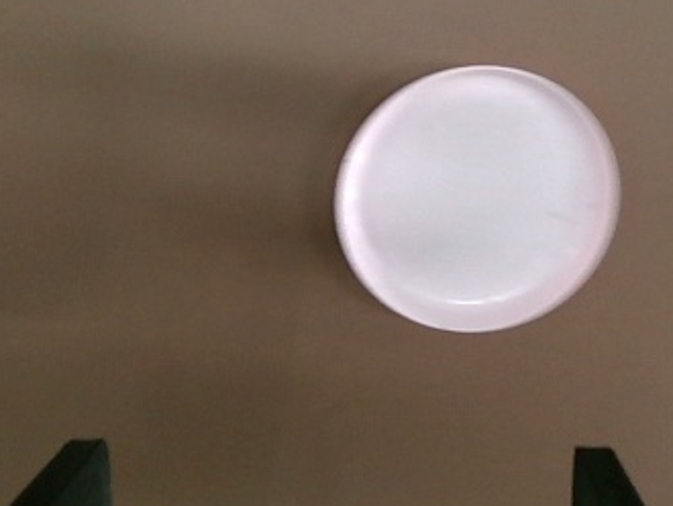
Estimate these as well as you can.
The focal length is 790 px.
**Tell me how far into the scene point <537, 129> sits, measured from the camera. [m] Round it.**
0.52

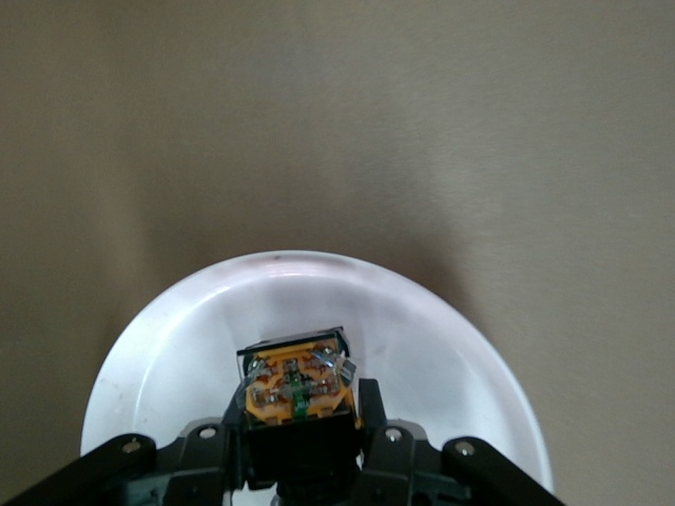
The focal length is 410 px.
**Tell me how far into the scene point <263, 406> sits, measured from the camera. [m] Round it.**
0.13

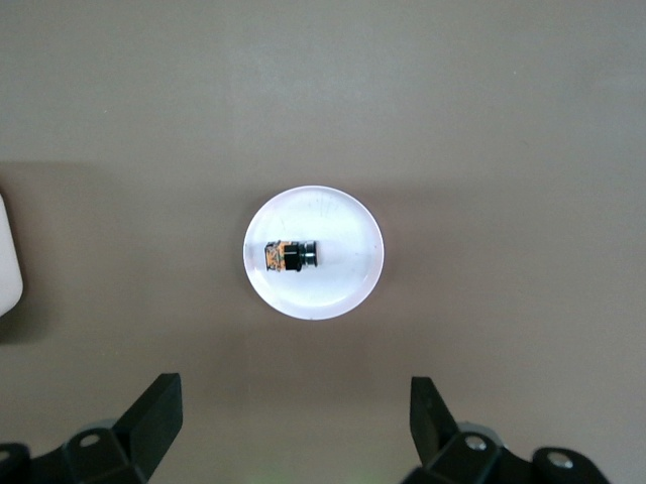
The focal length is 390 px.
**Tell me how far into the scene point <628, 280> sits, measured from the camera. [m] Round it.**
0.55

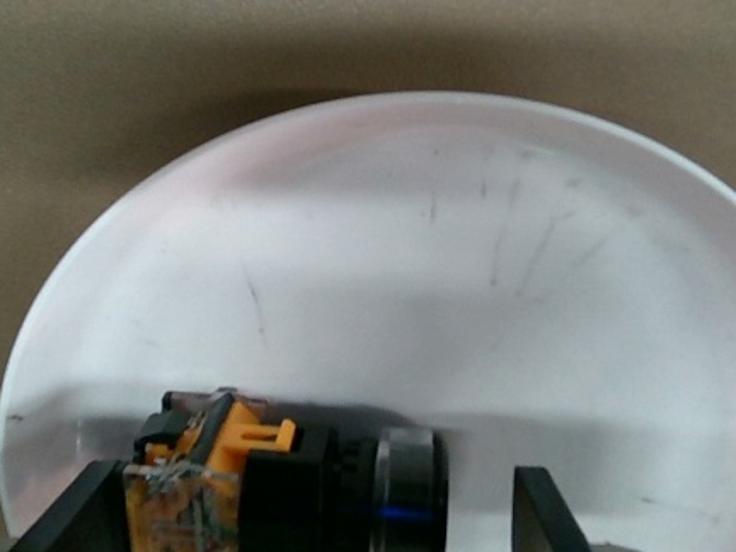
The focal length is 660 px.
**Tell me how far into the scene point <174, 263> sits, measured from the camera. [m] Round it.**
0.14

